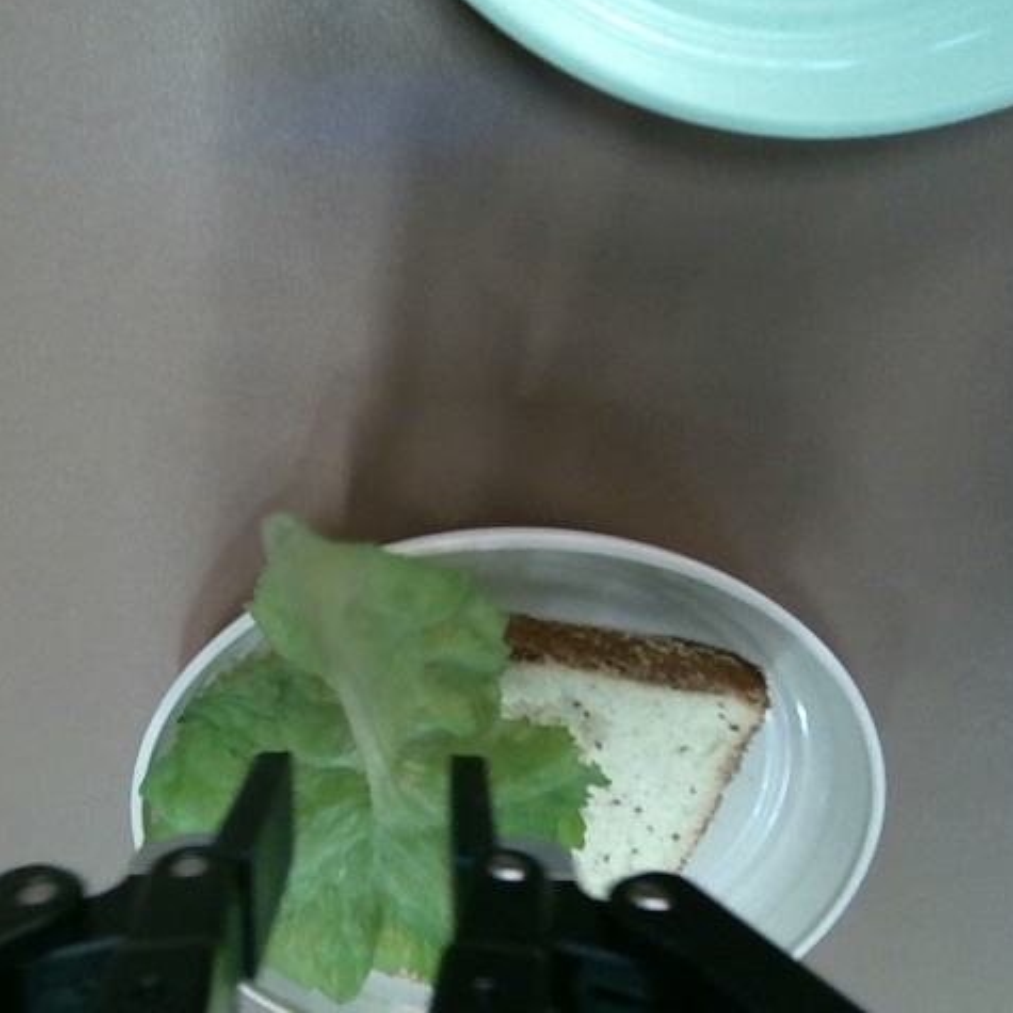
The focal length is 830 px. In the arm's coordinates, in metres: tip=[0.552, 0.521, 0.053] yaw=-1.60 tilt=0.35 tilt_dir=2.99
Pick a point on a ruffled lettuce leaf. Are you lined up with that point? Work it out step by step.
Ruffled lettuce leaf: at (374, 668)
Spot straight below the gripper: (375, 805)
Error right in the image ≈ 0.000 m
Error up in the image ≈ 0.027 m
Image right, in the arm's axes = (cos(yaw), sin(yaw)) = (cos(-1.60), sin(-1.60)) = (-0.029, -1.000)
Image up, in the arm's axes = (-sin(yaw), cos(yaw)) = (1.000, -0.029)
Move = error right * image right + error up * image up = 0.000 * (-0.029, -1.000) + 0.027 * (1.000, -0.029) = (0.027, -0.001) m
Goal = tip + move = (0.552, 0.521) + (0.027, -0.001) = (0.579, 0.520) m
Length of the move = sqrt(0.027^2 + (-0.001)^2) = 0.027 m
Lined up (within 0.02 m)? 0.027 >= 0.02, so no
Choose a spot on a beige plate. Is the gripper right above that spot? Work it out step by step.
Beige plate: at (813, 783)
Spot straight below the gripper: (375, 805)
Error right in the image ≈ 0.113 m
Error up in the image ≈ -0.041 m, after correcting for the viewing angle (in raw pixels, the point is above the landing spot)
Image right, in the arm's axes = (cos(yaw), sin(yaw)) = (cos(-1.60), sin(-1.60)) = (-0.029, -1.000)
Image up, in the arm's axes = (-sin(yaw), cos(yaw)) = (1.000, -0.029)
Move = error right * image right + error up * image up = 0.113 * (-0.029, -1.000) + (-0.041) * (1.000, -0.029) = (-0.044, -0.112) m
Goal = tip + move = (0.552, 0.521) + (-0.044, -0.112) = (0.508, 0.409) m
Length of the move = sqrt((-0.044)^2 + (-0.112)^2) = 0.120 m
Lined up (within 0.02 m)? 0.120 >= 0.02, so no
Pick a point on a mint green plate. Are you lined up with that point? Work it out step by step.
Mint green plate: at (807, 54)
Spot straight below the gripper: (375, 805)
Error right in the image ≈ 0.075 m
Error up in the image ≈ 0.132 m
Image right, in the arm's axes = (cos(yaw), sin(yaw)) = (cos(-1.60), sin(-1.60)) = (-0.029, -1.000)
Image up, in the arm's axes = (-sin(yaw), cos(yaw)) = (1.000, -0.029)
Move = error right * image right + error up * image up = 0.075 * (-0.029, -1.000) + 0.132 * (1.000, -0.029) = (0.130, -0.079) m
Goal = tip + move = (0.552, 0.521) + (0.130, -0.079) = (0.682, 0.442) m
Length of the move = sqrt(0.130^2 + (-0.079)^2) = 0.152 m
Lined up (within 0.02 m)? 0.152 >= 0.02, so no
